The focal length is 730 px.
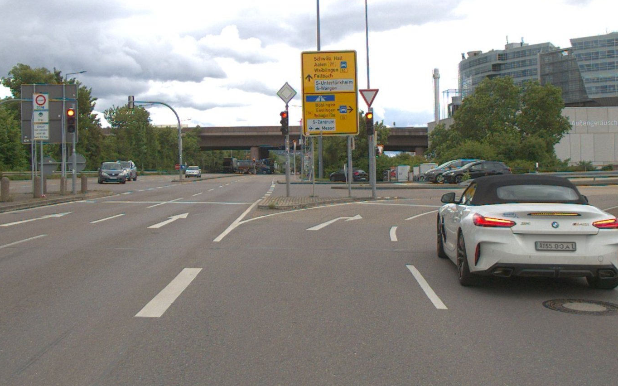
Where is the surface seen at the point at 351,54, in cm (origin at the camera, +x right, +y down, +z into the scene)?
(170, -531, 2932)

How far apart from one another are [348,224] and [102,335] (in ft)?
36.5

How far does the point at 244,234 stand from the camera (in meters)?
14.5

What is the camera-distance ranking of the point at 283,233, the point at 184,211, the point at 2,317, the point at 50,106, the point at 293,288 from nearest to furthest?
the point at 2,317
the point at 293,288
the point at 283,233
the point at 184,211
the point at 50,106

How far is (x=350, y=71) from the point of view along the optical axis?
29295 mm

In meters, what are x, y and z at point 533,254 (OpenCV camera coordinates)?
(2.41, 0.63, 7.96)

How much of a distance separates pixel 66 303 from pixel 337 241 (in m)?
6.72

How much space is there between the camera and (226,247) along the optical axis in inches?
481

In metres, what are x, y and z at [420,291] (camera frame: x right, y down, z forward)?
(1.28, 1.08, 8.49)

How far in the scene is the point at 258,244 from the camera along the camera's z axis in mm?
12712

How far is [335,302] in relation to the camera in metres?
7.89

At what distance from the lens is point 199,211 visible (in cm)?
2152

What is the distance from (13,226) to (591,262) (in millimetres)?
12605

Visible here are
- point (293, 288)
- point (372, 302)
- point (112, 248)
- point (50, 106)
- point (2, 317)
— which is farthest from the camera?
point (50, 106)

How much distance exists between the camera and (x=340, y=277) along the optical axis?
31.1 feet

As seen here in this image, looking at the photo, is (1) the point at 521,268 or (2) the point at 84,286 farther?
(2) the point at 84,286

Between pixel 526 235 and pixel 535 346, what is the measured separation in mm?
2067

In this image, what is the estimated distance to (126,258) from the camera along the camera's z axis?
11.0 metres

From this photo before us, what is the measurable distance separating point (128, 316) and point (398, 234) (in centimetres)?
851

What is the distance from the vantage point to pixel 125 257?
1095 cm

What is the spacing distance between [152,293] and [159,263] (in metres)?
2.11

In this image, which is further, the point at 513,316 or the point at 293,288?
the point at 293,288

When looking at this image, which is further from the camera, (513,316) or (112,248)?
(112,248)
